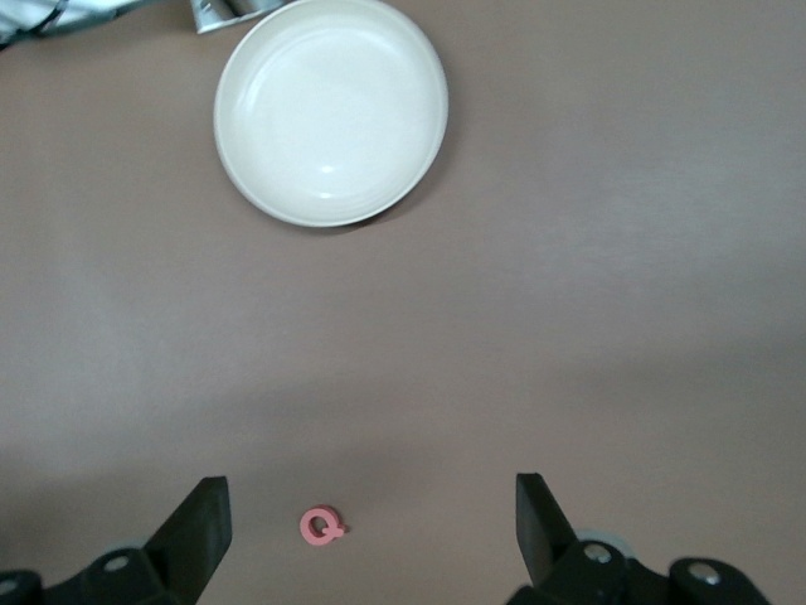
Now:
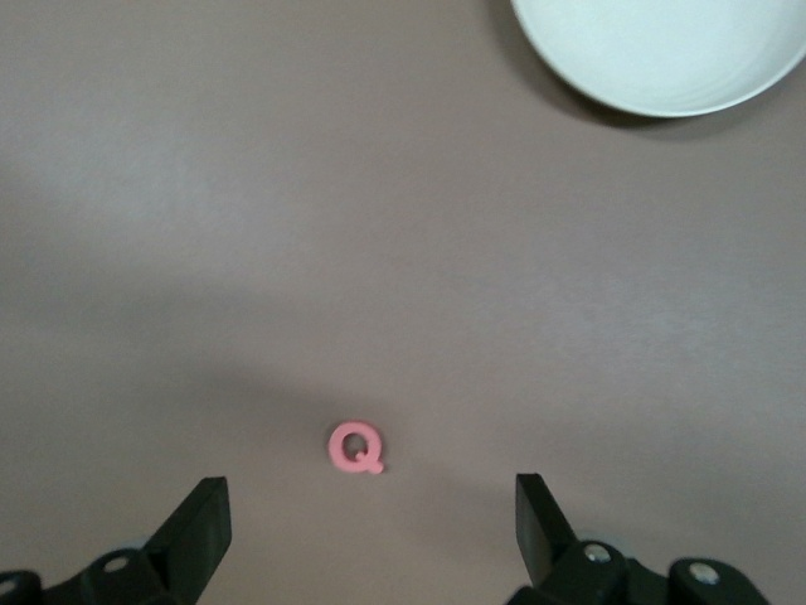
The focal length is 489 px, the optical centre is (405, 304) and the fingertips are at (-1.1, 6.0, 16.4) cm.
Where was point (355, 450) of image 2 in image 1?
[320, 527]
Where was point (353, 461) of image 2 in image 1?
[321, 536]
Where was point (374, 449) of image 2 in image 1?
[333, 523]
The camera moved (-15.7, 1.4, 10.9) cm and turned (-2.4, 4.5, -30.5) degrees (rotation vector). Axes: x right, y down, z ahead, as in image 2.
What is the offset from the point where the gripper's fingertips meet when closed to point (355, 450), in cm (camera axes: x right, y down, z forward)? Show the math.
Match in image 1: (320, 527)
Lens distortion: small
Without the rotation = (320, 527) rotated by (2.4, -4.5, 30.5) degrees = (185, 425)
Disparity in x = 185 - 355 = -170 px
Pixels from centre = 185 - 405 = -220 px
Depth = (focal length * move right - pixels from centre * move ahead) / disparity = (489 * (-15.7) - (-220) * 10.9) / (-170) = (-7677.3 - (-2398)) / (-170) = -5279.3 / (-170) = 31.1 cm
Right of the camera = (x - centre x) * depth / focal length = (355 - 405) * 31.1 / 489 = -3.2 cm
Down from the camera = (y - centre y) * depth / focal length = (450 - 304) * 31.1 / 489 = 9.3 cm
Offset = (right, down, depth) - fingertips = (-3.2, 9.3, 31.1) - (-1.1, 6.0, 16.4) = (-2.1, 3.3, 14.7) cm
If I closed now, would that point be between the fingertips? no
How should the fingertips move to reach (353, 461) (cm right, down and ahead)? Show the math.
Match in image 1: (321, 536)
Lens distortion: small
Without the rotation = (321, 536) rotated by (2.4, -4.5, 30.5) degrees = (182, 433)
Disparity in x = 182 - 353 = -171 px
Pixels from centre = 182 - 405 = -223 px
Depth = (focal length * move right - pixels from centre * move ahead) / disparity = (489 * (-15.7) - (-223) * 10.9) / (-171) = (-7677.3 - (-2430.7)) / (-171) = -5246.6 / (-171) = 30.7 cm
Right of the camera = (x - centre x) * depth / focal length = (353 - 405) * 30.7 / 489 = -3.3 cm
Down from the camera = (y - centre y) * depth / focal length = (461 - 304) * 30.7 / 489 = 9.9 cm
Offset = (right, down, depth) - fingertips = (-3.3, 9.9, 30.7) - (-1.1, 6.0, 16.4) = (-2.2, 3.9, 14.3) cm
If I closed now, would that point be between the fingertips? no
